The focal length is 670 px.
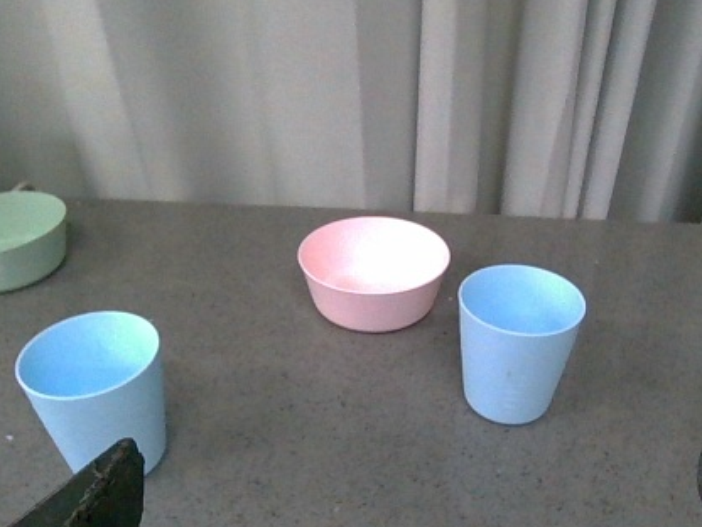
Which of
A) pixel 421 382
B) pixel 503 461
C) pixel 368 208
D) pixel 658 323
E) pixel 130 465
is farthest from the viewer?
pixel 368 208

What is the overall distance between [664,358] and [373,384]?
0.218 meters

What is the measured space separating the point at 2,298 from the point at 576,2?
540 millimetres

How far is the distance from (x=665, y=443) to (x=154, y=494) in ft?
1.042

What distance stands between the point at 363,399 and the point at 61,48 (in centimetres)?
47.3

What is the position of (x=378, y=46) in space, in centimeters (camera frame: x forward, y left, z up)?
(61.9, -2.5, 19.5)

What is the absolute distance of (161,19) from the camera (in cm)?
65.3

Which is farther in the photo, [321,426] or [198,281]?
[198,281]

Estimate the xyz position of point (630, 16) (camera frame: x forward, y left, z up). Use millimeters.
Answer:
(568, -234, 207)

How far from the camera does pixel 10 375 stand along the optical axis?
48.5 cm

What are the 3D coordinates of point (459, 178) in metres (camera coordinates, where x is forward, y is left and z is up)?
(0.681, -0.110, 0.085)

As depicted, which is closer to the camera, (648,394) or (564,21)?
(648,394)

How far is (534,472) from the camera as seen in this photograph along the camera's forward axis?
1.308 feet

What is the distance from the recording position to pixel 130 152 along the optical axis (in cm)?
72.3

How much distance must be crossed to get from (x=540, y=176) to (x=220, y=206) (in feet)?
1.090

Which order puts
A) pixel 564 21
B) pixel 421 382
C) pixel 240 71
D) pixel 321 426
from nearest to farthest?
pixel 321 426 → pixel 421 382 → pixel 564 21 → pixel 240 71

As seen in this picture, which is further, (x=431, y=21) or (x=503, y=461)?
(x=431, y=21)

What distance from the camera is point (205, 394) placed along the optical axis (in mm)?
464

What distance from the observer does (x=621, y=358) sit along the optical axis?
49.1 cm

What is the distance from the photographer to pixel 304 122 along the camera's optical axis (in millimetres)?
678

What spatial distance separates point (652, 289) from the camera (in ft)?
1.887

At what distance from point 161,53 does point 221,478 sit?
1.453ft

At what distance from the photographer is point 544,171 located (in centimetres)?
65.3
